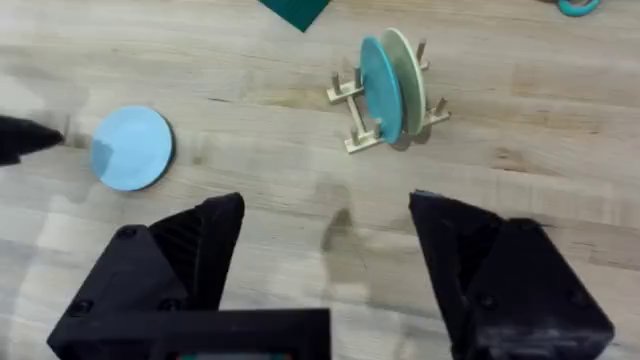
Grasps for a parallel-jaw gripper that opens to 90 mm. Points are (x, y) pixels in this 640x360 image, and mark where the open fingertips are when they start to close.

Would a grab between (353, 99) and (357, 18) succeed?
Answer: No

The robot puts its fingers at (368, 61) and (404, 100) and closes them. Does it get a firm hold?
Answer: No

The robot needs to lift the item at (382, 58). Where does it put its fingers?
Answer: [[312, 62], [398, 54]]

